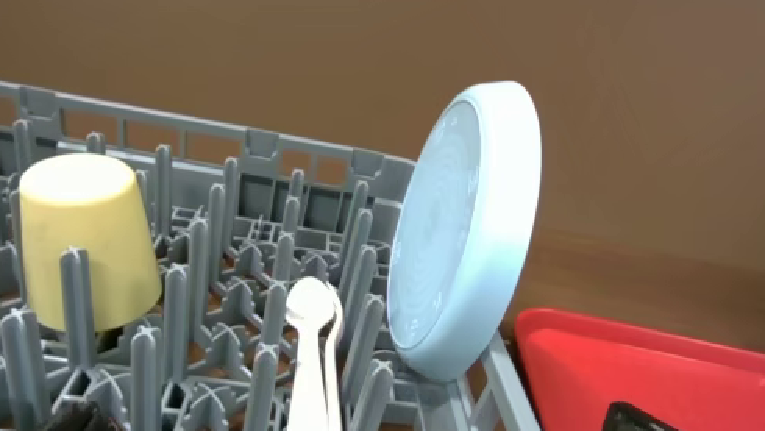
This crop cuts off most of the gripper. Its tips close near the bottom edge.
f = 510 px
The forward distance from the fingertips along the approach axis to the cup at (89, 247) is 16.6 cm.
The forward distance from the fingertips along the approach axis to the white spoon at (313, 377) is 15.9 cm.
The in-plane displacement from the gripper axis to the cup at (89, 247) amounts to 14.0 cm to the left and 4.2 cm down.
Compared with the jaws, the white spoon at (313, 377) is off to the left.
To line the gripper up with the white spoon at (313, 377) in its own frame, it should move 2.6 cm to the left and 12.2 cm down.
